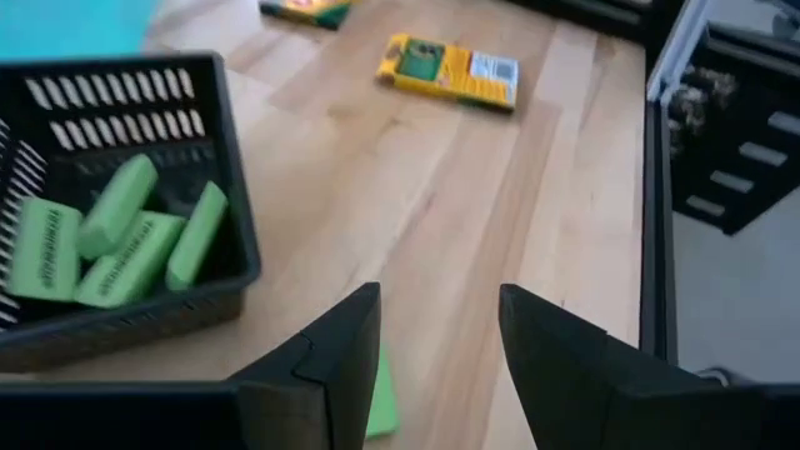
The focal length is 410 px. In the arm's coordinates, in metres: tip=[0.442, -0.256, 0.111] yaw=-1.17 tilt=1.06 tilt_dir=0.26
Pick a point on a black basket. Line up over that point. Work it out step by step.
Black basket: at (93, 113)
Going straight down, the gripper lands at: (381, 392)
Offset right in the image: about -0.167 m
Offset up in the image: about 0.134 m
Image right, in the arm's axes = (cos(yaw), sin(yaw)) = (cos(-1.17), sin(-1.17)) = (0.390, -0.921)
Image up, in the arm's axes = (-sin(yaw), cos(yaw)) = (0.921, 0.390)
Move = offset right * image right + offset up * image up = -0.167 * (0.390, -0.921) + 0.134 * (0.921, 0.390) = (0.058, 0.206) m
Goal = tip + move = (0.442, -0.256) + (0.058, 0.206) = (0.500, -0.050) m
Length of the move = sqrt(0.058^2 + 0.206^2) = 0.214 m
Lined up to begin with (within 0.02 m)? 0.214 >= 0.02, so no
